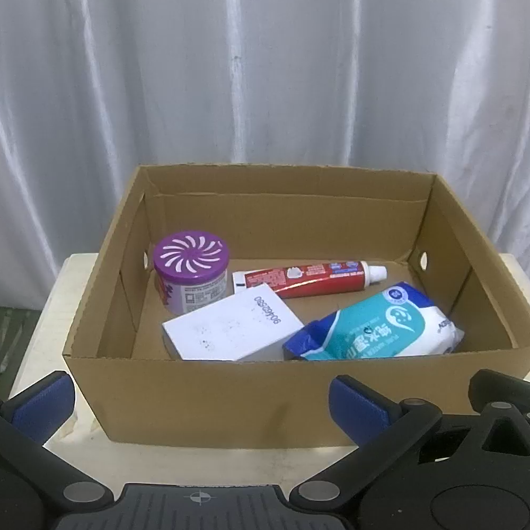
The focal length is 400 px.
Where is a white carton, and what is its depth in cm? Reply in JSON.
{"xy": [233, 330], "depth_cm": 28.6}
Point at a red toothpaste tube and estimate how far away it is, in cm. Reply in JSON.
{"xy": [307, 278], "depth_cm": 34.4}
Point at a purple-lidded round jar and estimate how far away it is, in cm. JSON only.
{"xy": [192, 264], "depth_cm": 31.9}
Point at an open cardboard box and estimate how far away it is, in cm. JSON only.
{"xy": [201, 402], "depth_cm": 21.6}
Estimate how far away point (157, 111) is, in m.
0.444
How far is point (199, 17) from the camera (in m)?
0.355
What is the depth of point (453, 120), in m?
0.409
